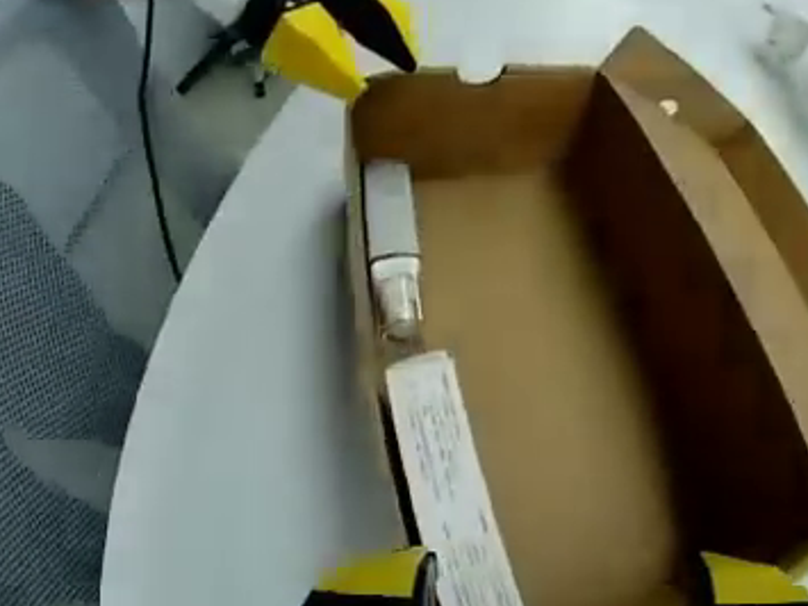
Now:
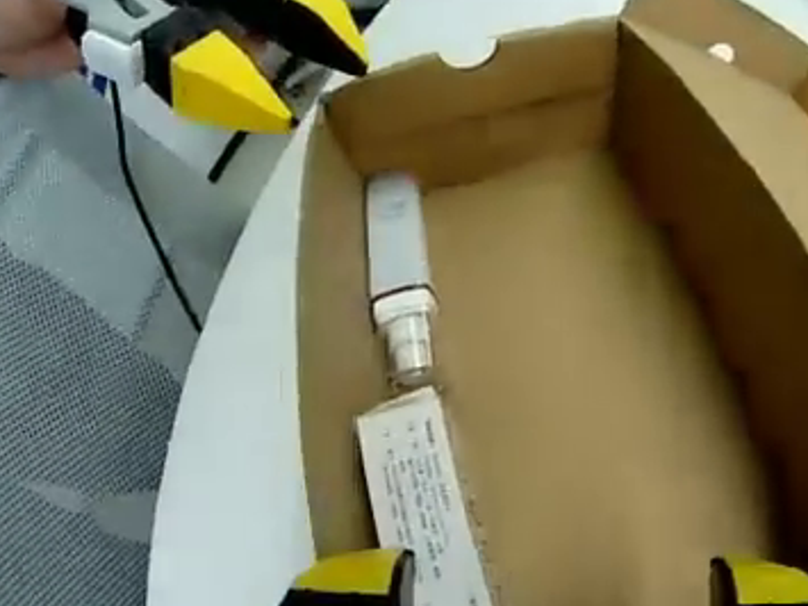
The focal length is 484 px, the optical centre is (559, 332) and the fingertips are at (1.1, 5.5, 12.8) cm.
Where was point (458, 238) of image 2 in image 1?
[436, 222]
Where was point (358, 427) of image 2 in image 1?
[386, 376]
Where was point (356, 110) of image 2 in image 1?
[372, 99]
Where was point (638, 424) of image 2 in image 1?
[578, 393]
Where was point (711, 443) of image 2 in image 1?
[633, 414]
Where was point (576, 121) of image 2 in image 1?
[545, 142]
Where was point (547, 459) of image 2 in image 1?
[507, 413]
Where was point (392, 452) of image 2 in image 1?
[416, 399]
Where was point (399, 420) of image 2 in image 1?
[421, 373]
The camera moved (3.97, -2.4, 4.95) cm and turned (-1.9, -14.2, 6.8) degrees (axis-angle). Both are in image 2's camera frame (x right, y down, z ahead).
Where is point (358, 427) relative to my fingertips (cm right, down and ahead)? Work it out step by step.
Same point in image 1: (386, 376)
Lens distortion: large, but it has little effect on this depth
With the camera's turn undone = (386, 376) rotated by (1.9, 14.2, -6.8) degrees = (518, 370)
Shift in x = 518 - 358 = 160 px
Pixels from centre = 518 - 559 = -41 px
Depth = (focal length · move right - pixels from centre · move ahead) / shift = (484 · 3.97 - (-41) · 4.95) / 160 = (1921.48 - (-202.95)) / 160 = 2124.43 / 160 = 13.3 cm
Right of the camera ≈ -5.9 cm
Down from the camera ≈ 2.8 cm
From the fingertips = (right, down, depth) - fingertips = (-5.9, 2.8, 13.3) - (1.1, 5.5, 12.8) = (-7.0, -2.7, 0.5) cm
Between the fingers? no
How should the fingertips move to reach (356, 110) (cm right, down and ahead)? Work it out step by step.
Same point in image 1: (372, 99)
Lens distortion: large, but it has little effect on this depth
With the camera's turn undone = (372, 99) rotated by (1.9, 14.2, -6.8) degrees = (473, 111)
Shift in x = 473 - 356 = 117 px
Pixels from centre = 473 - 559 = -86 px
Depth = (focal length · move right - pixels from centre · move ahead) / shift = (484 · 3.97 - (-86) · 4.95) / 117 = (1921.48 - (-425.7)) / 117 = 2347.18 / 117 = 20.1 cm
Right of the camera ≈ -9.8 cm
Down from the camera ≈ -10.7 cm
From the fingertips = (right, down, depth) - fingertips = (-9.8, -10.7, 20.1) - (1.1, 5.5, 12.8) = (-10.9, -16.2, 7.3) cm
Between the fingers? no
